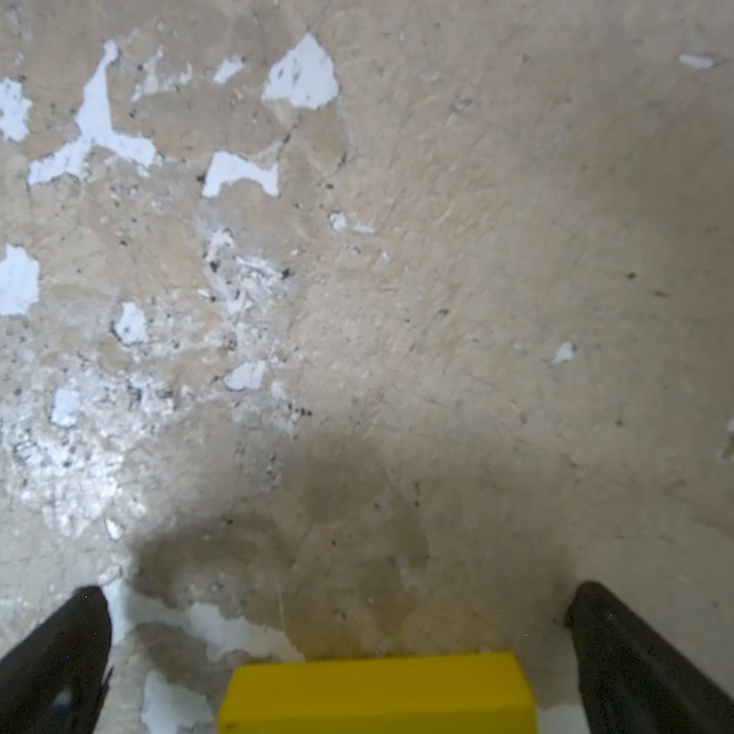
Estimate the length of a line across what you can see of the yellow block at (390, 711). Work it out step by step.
Physical size ≈ 5.7 cm
Endpoints: (220, 711), (534, 711)
Size in the image = 534 − 220 = 314 px
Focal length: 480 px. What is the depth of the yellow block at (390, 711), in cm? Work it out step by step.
Distance = focal length × physical size / size in the image = 480 × 5.7 / 314 = 8.7 cm
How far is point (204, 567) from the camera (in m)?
0.102
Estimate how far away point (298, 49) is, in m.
0.099
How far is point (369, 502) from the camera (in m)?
0.100
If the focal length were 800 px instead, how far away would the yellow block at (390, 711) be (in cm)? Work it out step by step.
Distance = focal length × physical size / size in the image = 800 × 5.7 / 314 = 14.5 cm
